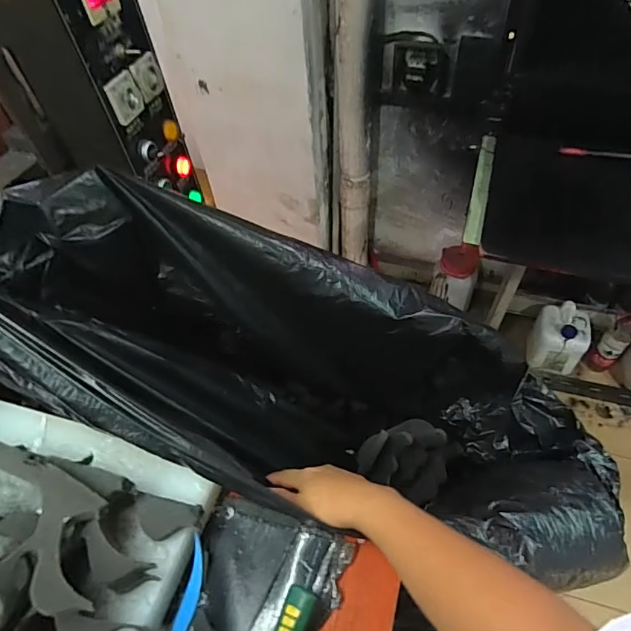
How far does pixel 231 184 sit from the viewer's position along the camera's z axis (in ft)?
5.775

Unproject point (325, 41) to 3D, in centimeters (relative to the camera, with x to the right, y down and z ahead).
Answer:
(3.6, -78.7, 137.8)

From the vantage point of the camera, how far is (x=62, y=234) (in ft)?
1.677

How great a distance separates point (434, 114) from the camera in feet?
4.841

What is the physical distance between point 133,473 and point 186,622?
0.160m

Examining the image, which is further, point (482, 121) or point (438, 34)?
point (482, 121)

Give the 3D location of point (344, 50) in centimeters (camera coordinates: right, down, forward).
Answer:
(8.5, -72.0, 130.1)

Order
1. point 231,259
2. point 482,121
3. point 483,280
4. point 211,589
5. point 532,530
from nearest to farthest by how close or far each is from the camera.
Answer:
point 211,589 → point 532,530 → point 231,259 → point 482,121 → point 483,280

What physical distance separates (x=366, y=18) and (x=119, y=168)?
894mm

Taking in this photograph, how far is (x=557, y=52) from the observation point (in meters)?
1.276

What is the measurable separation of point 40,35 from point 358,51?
3.137ft

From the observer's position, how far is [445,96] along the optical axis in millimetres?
1416

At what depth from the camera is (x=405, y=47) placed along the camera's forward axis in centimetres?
133.1

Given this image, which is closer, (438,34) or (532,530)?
(532,530)

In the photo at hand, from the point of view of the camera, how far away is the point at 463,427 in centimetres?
104.3

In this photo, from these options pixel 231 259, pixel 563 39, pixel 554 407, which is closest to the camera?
pixel 231 259

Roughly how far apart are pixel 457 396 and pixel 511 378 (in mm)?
129

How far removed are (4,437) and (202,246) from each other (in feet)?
1.039

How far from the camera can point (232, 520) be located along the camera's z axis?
492 mm

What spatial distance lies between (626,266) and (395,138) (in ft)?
2.810

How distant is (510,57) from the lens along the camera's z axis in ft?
4.207

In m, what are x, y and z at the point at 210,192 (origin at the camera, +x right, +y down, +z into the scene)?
(-0.382, -0.454, 1.783)
